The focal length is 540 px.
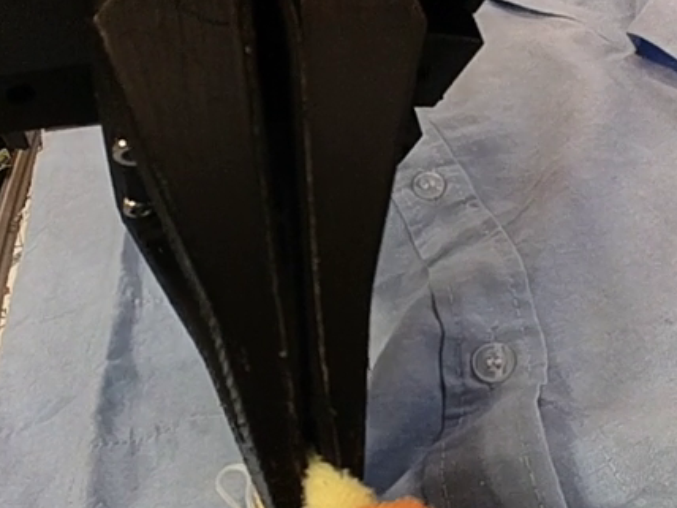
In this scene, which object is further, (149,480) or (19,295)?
(19,295)

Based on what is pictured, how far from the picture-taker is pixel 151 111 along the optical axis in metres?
0.062

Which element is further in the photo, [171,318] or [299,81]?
[171,318]

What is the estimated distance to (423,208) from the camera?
20.3 cm

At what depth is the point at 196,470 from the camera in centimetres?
15.5

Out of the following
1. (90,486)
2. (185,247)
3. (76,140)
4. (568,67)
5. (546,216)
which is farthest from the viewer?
(76,140)

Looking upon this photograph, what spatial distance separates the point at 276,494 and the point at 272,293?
0.029 meters

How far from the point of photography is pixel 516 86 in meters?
0.238

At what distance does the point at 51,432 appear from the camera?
186 mm

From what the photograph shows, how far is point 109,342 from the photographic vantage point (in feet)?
0.681

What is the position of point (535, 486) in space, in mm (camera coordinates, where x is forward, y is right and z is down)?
(111, 46, 53)

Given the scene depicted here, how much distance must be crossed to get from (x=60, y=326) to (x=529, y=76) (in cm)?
25.1

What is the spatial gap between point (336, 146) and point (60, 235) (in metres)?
0.262

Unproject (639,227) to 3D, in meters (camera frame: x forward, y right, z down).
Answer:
(0.165, 0.103, -0.011)

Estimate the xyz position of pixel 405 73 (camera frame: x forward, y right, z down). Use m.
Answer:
(0.076, 0.010, -0.026)

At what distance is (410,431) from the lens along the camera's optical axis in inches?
5.54

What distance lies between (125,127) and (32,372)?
0.655 feet

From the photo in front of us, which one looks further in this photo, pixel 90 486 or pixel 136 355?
pixel 136 355

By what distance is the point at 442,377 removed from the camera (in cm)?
15.0

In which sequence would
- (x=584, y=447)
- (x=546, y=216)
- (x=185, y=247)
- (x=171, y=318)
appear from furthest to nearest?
(x=171, y=318)
(x=546, y=216)
(x=584, y=447)
(x=185, y=247)

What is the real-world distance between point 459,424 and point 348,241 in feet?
0.283

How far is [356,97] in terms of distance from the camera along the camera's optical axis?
7.2 cm

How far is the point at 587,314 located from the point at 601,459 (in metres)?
0.050
